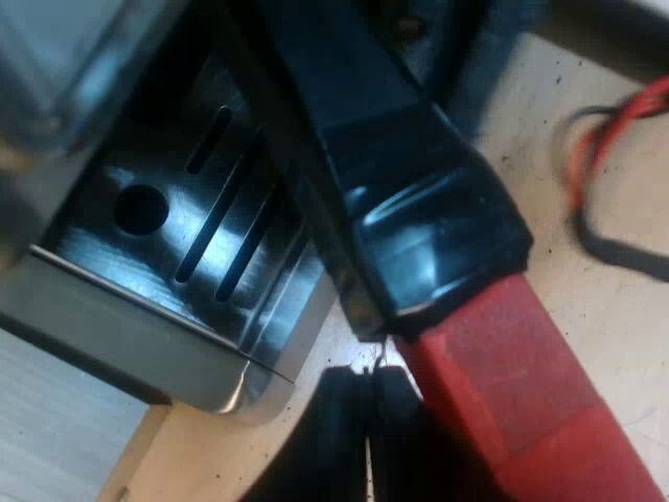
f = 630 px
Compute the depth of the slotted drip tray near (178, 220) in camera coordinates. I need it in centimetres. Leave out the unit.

22.9

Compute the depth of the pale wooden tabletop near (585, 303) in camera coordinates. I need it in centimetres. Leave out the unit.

30.3

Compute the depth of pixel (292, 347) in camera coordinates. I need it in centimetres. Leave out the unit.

23.9

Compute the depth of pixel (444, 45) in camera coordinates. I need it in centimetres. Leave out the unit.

27.5

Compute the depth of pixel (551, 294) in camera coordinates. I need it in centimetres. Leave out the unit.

30.2

